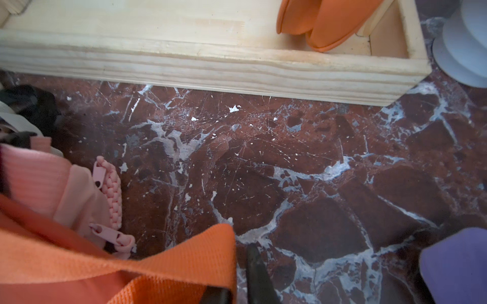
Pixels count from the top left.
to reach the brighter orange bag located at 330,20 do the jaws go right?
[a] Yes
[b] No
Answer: a
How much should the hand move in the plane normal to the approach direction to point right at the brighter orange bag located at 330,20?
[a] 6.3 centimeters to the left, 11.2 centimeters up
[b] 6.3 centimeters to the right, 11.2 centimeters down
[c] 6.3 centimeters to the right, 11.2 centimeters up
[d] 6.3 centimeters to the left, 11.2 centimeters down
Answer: c
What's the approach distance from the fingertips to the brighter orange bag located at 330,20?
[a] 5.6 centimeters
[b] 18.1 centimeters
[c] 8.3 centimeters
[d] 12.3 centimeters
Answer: c
